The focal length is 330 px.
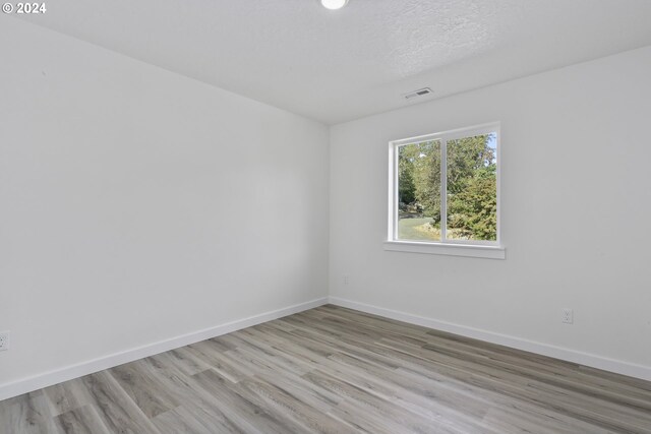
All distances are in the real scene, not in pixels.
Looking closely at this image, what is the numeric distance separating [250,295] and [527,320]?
2654mm

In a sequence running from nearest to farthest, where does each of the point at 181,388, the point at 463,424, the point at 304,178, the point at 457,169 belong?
the point at 463,424 < the point at 181,388 < the point at 457,169 < the point at 304,178

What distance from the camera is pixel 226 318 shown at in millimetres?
3293

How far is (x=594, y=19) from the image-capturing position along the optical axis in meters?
2.09

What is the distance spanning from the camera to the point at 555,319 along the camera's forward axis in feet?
9.04

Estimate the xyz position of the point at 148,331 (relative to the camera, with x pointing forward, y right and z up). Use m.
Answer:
(2.73, -1.47, -0.96)

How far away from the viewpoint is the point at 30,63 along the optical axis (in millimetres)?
2174

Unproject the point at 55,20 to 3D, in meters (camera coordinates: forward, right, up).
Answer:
(2.15, -1.77, 1.29)

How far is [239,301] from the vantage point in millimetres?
3410

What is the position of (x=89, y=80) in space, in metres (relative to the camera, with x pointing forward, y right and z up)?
(2.42, -1.74, 1.00)

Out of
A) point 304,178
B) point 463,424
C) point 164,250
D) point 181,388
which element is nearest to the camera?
point 463,424

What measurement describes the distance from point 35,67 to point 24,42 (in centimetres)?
16

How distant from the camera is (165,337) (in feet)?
9.32

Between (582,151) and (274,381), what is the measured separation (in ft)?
9.79

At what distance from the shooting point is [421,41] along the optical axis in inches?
92.9

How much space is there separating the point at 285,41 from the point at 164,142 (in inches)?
53.0

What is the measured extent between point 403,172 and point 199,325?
9.03 feet

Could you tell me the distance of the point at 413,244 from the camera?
362cm

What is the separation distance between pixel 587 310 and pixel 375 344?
1729 mm

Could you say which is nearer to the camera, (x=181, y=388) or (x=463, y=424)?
(x=463, y=424)

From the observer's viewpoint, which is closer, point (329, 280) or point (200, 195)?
point (200, 195)

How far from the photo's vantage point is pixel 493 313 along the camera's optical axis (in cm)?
308

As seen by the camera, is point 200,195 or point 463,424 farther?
point 200,195
